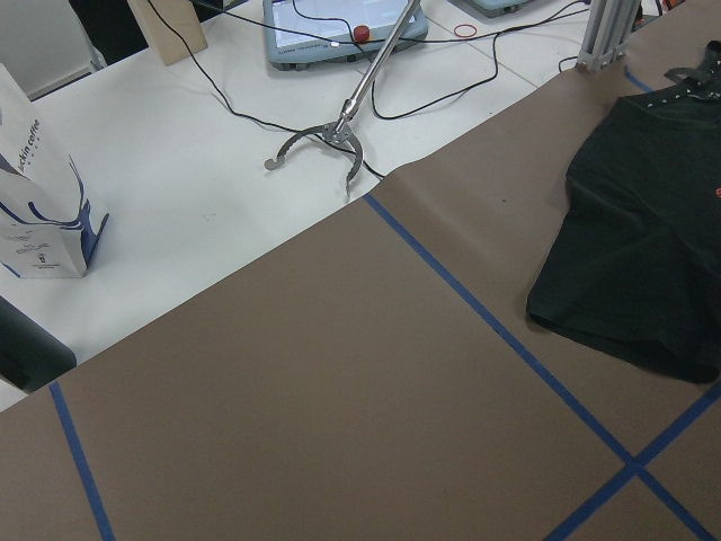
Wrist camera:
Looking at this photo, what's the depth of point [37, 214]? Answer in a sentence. It's roughly 650 millimeters from the lens.
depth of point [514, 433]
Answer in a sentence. It's about 472 millimeters away.
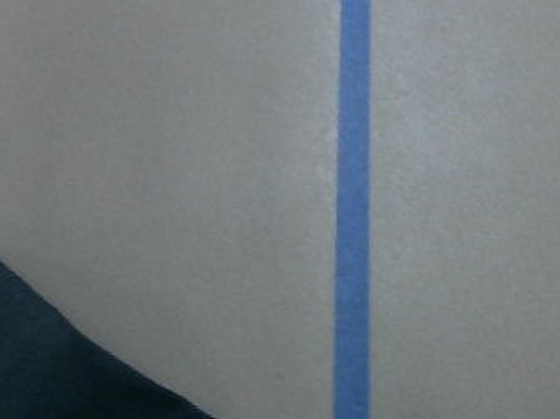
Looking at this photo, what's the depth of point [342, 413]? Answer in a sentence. It's roughly 223 millimeters from the lens.
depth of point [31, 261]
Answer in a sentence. It's about 238 millimeters away.
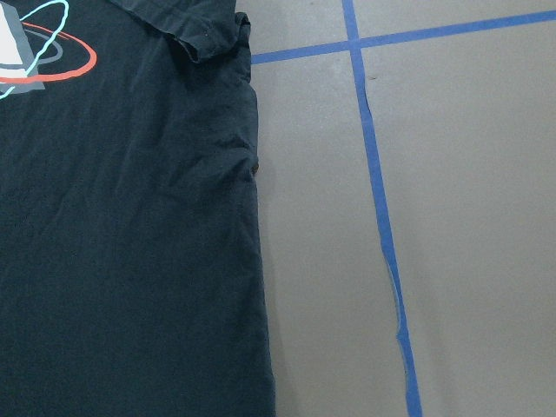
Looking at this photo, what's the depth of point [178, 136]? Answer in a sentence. It's roughly 357 millimeters from the lens.
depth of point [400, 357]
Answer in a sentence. It's about 295 millimeters away.
